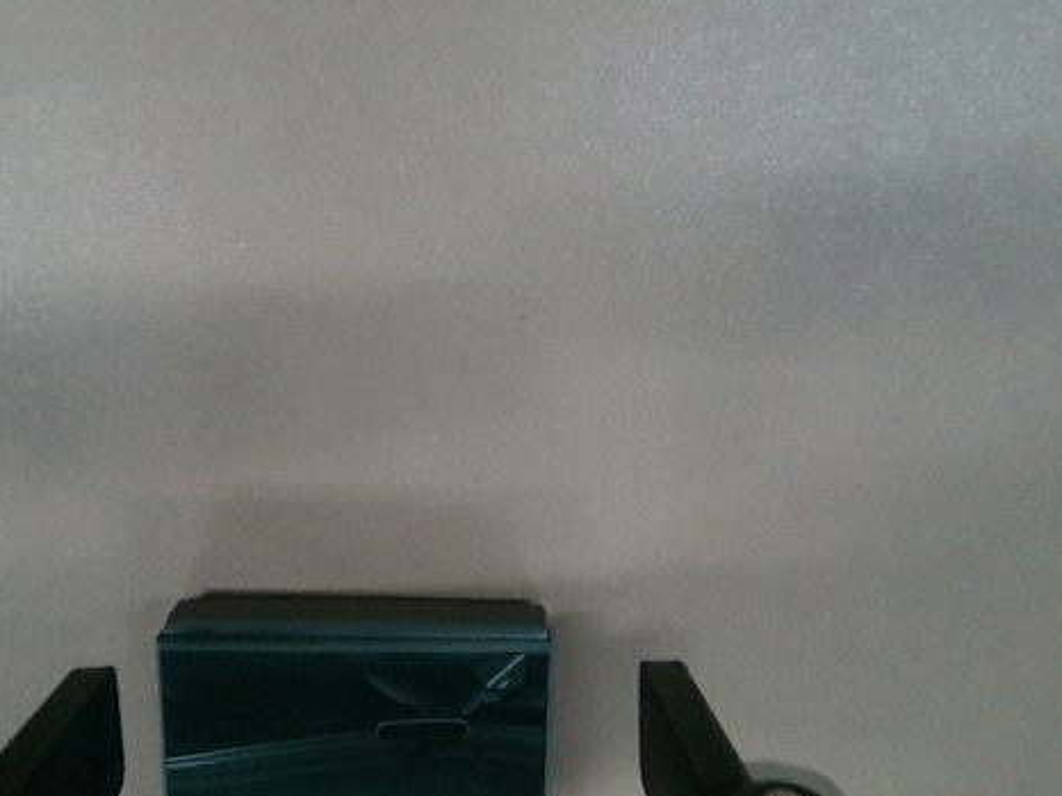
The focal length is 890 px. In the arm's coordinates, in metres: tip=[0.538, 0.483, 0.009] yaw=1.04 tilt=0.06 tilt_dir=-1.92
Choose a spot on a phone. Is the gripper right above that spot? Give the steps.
Phone: pixel (356, 744)
Spot straight below the gripper: (380, 680)
Gap right in the picture ≈ -0.003 m
Gap up in the picture ≈ -0.009 m
Picture right, in the arm's axes = (cos(yaw), sin(yaw)) = (cos(1.04), sin(1.04)) = (0.506, 0.862)
Picture up, in the arm's axes = (-sin(yaw), cos(yaw)) = (-0.862, 0.506)
Move = gap right × picture right + gap up × picture up = -0.003 × (0.506, 0.862) + (-0.009) × (-0.862, 0.506) = (0.006, -0.007) m
Target = tip + move = (0.538, 0.483) + (0.006, -0.007) = (0.544, 0.476) m
Distance to move = √(0.006² + (-0.007)²) = 0.009 m
Lined up (within 0.02 m)? 0.009 < 0.02, so yes
